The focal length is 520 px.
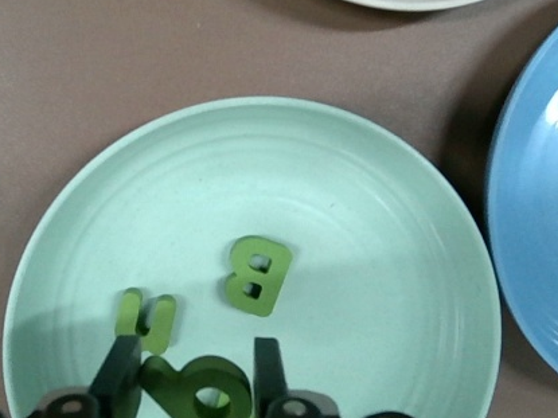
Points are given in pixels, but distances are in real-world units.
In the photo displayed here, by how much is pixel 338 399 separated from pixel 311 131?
12.1 centimetres

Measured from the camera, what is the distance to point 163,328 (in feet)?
0.71

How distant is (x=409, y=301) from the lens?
0.24m

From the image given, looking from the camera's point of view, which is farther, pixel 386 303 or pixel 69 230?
pixel 386 303

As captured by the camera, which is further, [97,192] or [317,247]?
[317,247]

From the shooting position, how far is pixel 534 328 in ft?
0.78

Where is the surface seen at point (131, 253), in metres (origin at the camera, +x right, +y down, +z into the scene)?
(-0.062, 0.019, 0.215)

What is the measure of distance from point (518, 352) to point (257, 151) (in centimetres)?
16.1

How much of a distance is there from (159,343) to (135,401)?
0.07 m

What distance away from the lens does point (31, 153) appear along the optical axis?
0.21 meters

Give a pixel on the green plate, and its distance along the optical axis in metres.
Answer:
(359, 206), 0.227 metres

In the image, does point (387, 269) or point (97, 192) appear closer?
point (97, 192)

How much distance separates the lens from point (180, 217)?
217 millimetres

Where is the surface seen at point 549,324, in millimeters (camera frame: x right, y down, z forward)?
(119, 51, 245)

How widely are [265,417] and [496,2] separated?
0.21 meters

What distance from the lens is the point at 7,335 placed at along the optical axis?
186 mm

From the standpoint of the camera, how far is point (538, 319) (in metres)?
0.24

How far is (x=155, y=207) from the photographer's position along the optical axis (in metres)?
0.21
